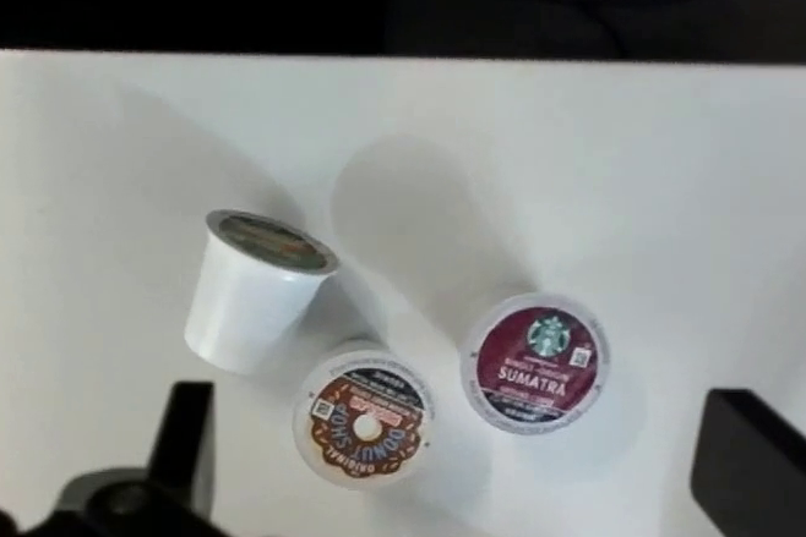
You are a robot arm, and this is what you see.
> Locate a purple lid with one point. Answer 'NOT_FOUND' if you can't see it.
(537,365)
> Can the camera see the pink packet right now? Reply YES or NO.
NO
